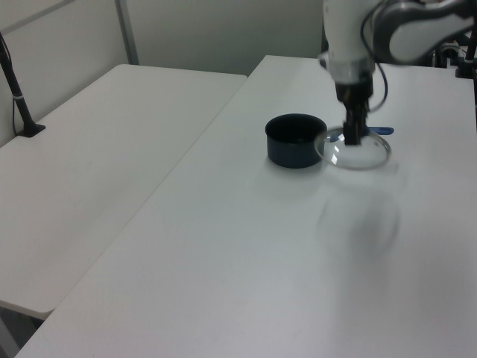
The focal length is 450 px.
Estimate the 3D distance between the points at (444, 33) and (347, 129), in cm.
26.4
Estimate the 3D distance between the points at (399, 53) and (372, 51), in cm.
12.4
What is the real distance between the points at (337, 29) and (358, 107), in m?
0.185
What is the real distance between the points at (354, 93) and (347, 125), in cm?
6.5
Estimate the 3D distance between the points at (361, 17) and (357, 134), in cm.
24.0
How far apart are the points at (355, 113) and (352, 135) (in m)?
0.045
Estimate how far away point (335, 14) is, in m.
0.812
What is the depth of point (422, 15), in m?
0.724
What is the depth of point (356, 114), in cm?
93.7
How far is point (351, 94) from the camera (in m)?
0.912
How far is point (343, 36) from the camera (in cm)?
83.1
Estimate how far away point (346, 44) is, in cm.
84.1
